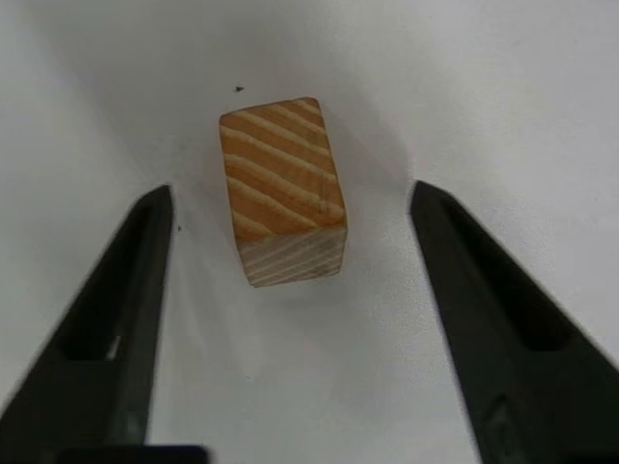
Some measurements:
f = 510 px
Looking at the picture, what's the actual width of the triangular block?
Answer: 25 mm
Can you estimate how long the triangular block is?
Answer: 47 mm
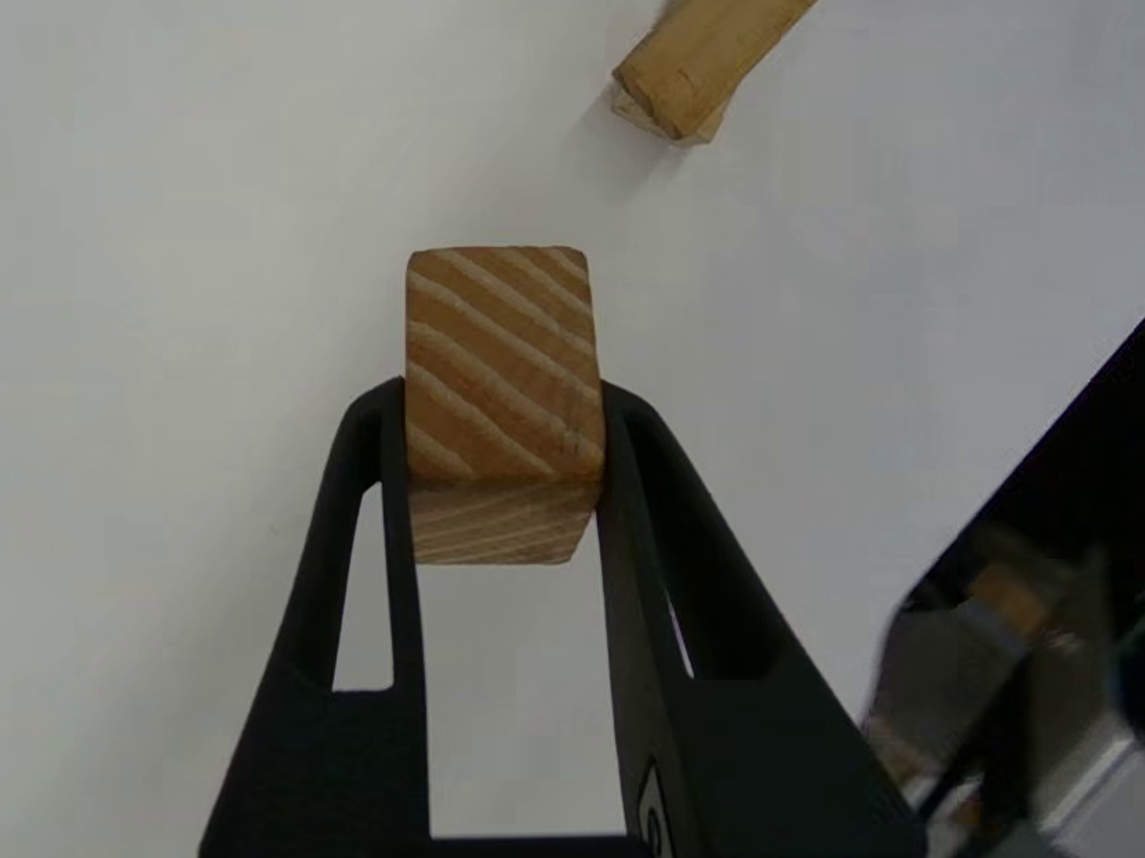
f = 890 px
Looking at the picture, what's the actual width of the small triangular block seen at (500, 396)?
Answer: 24 mm
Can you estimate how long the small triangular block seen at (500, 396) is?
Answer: 45 mm
